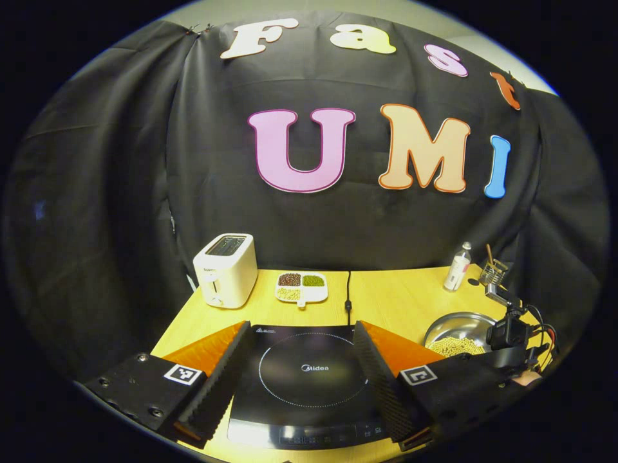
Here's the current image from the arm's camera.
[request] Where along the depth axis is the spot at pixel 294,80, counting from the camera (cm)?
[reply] 46.8
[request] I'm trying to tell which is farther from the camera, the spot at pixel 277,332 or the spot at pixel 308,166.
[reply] spot at pixel 308,166
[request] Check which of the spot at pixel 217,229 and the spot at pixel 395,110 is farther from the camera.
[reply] spot at pixel 217,229
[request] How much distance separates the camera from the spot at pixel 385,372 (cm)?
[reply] 7.5
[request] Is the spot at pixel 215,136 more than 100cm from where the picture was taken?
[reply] Nope
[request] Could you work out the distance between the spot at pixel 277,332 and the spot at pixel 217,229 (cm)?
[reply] 46.1
